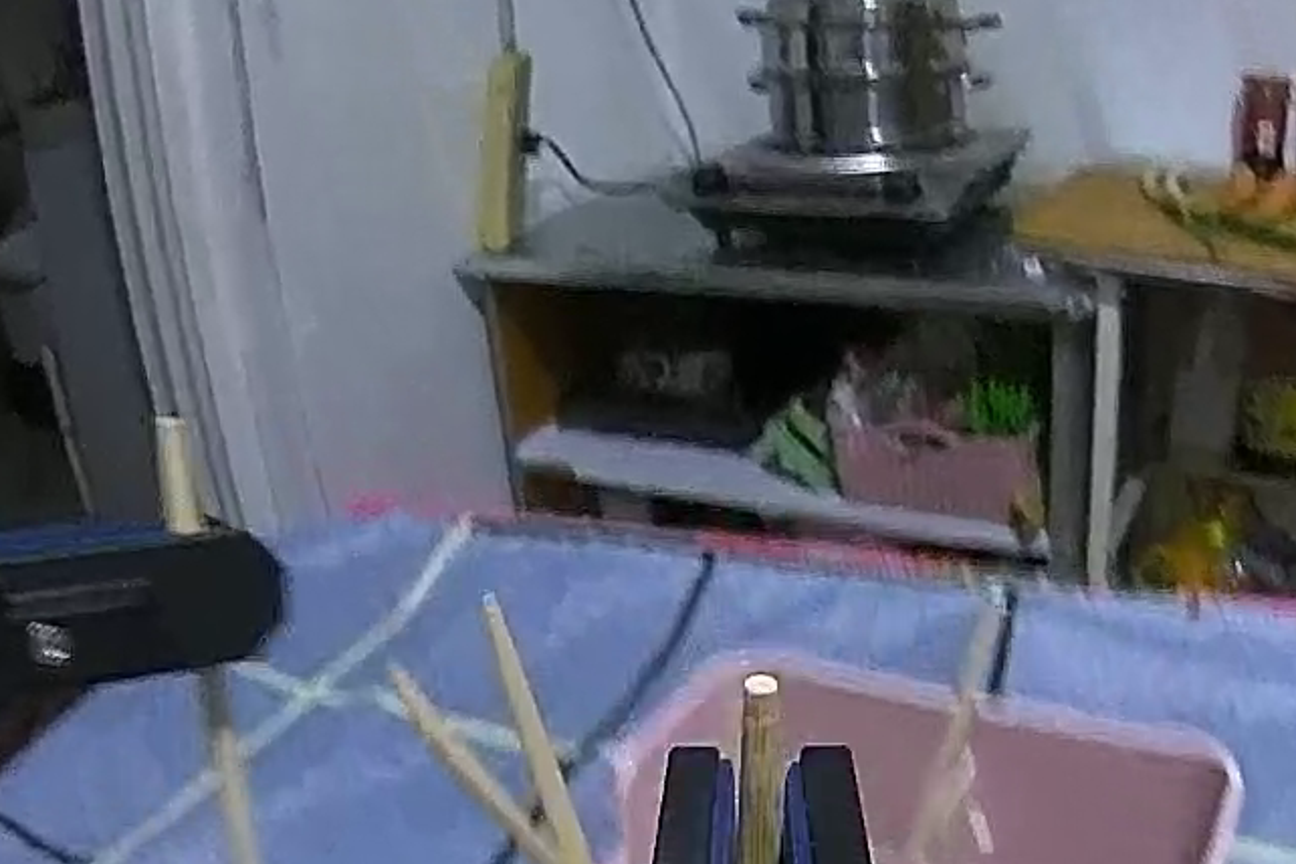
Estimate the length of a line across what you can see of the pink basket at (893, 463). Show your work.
Actual span ≈ 22.1 cm
Edges: (836, 454), (1038, 484)
Apparent span = √((1038 - 836)² + (484 - 454)²) = 204 px
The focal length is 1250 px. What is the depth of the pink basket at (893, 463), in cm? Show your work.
Distance = focal length · actual span / apparent span = 1250 · 22.1 / 204 = 135.4 cm
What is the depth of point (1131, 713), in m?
0.522
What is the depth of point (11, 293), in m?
2.296
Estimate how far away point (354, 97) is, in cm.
124.8
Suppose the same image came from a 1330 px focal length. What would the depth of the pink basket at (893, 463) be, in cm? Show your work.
Distance = focal length · actual span / apparent span = 1330 · 22.1 / 204 = 144.1 cm
